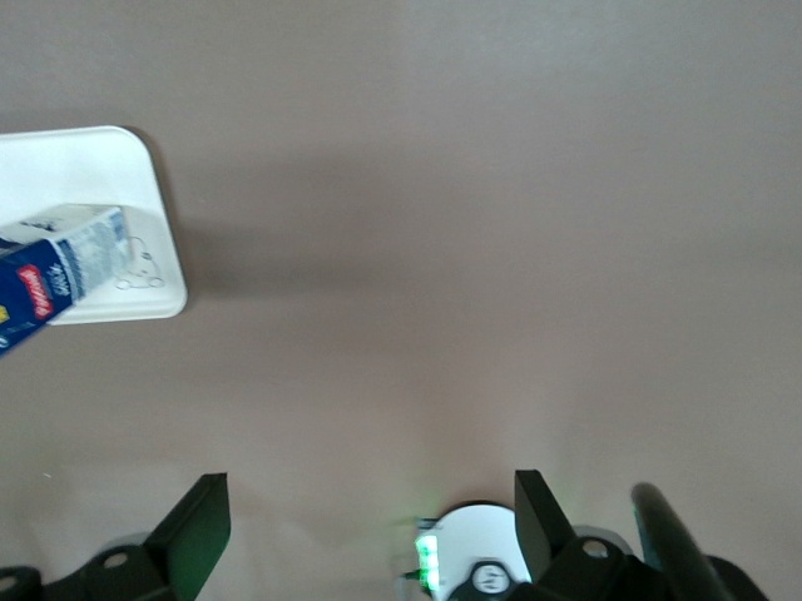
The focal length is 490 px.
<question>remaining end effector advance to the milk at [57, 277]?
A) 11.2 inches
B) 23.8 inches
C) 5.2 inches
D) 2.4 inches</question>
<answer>A) 11.2 inches</answer>
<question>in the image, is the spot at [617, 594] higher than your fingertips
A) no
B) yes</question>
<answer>A) no</answer>
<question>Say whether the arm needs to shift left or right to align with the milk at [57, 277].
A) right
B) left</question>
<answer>B) left</answer>
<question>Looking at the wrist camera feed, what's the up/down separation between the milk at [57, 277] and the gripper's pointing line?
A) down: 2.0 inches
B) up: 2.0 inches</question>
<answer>B) up: 2.0 inches</answer>
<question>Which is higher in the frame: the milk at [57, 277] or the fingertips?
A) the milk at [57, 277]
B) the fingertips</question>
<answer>A) the milk at [57, 277]</answer>
